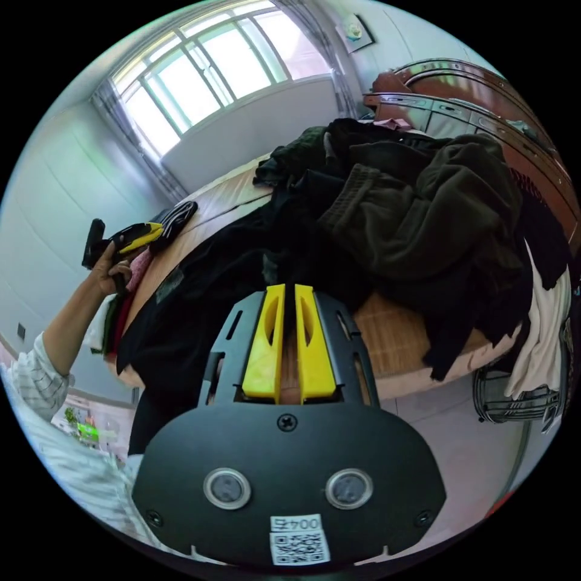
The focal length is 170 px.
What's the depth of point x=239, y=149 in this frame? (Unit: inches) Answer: I'd say 68.3 in.
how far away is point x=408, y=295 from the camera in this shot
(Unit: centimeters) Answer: The depth is 27.5 cm.
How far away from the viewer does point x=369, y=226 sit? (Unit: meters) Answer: About 0.281 m from the camera.
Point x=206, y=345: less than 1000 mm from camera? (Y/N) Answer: Y.
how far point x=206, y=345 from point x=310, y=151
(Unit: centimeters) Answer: Somewhere around 65.3 cm.
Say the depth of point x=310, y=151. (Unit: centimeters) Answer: 41.1 cm.
